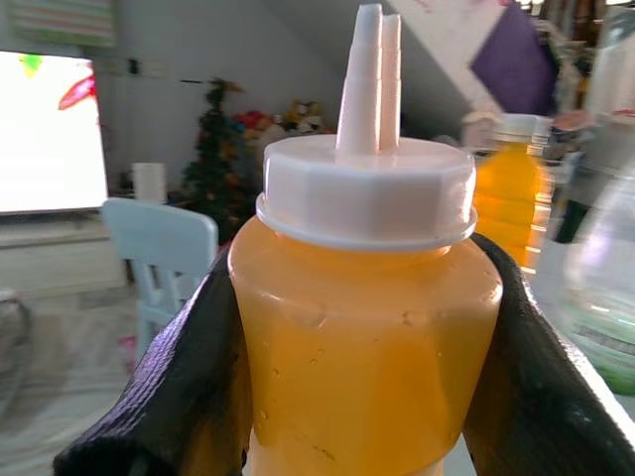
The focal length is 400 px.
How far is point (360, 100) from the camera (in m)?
0.061
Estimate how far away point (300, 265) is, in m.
0.063
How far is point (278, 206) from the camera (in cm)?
6.3
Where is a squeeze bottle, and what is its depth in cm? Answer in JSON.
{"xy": [404, 331], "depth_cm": 5.5}
